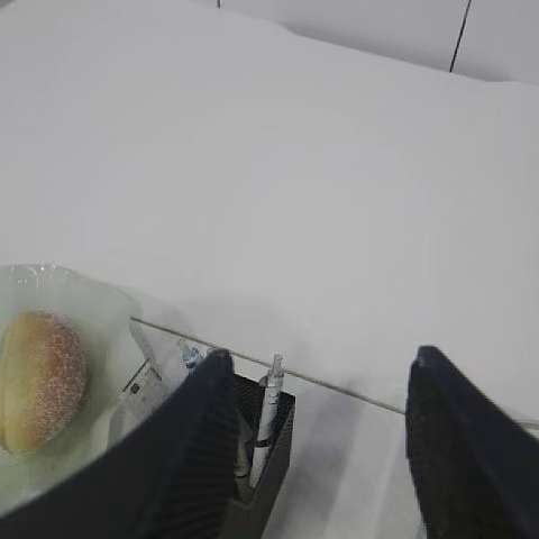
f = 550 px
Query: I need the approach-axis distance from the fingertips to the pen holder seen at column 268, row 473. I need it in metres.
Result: 0.151 metres.
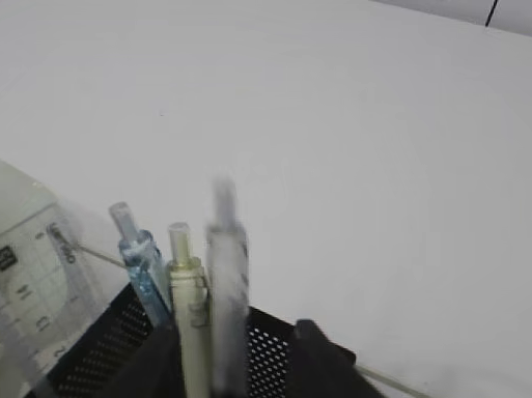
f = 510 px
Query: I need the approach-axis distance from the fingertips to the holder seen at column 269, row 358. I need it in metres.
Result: 0.028 metres.
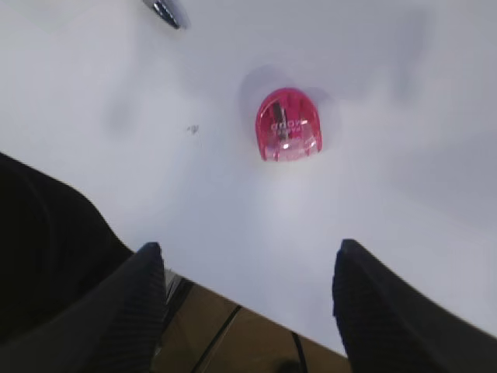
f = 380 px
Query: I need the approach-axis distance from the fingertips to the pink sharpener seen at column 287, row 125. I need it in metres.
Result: 0.104 metres.
